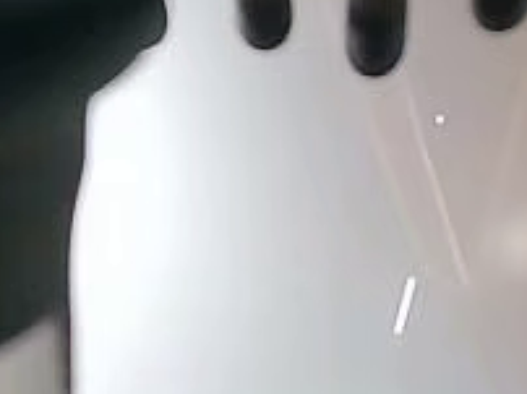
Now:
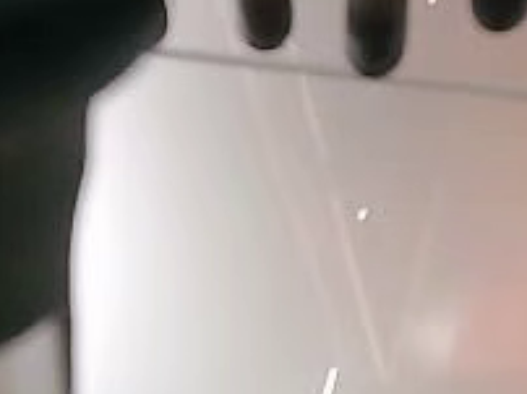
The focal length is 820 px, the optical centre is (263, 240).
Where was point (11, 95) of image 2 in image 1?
on the gripper
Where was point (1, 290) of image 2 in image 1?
on the gripper
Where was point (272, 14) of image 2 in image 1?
on the gripper
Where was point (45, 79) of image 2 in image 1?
on the gripper
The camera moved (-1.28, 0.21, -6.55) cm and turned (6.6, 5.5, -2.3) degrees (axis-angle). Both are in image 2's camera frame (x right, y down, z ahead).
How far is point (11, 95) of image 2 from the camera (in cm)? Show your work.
Same point in image 1: it moves with the camera, so can't triangulate
Estimated depth ~ 5.7 cm
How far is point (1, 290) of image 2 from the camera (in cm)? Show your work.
Same point in image 1: it moves with the camera, so can't triangulate
Estimated depth ~ 6.3 cm
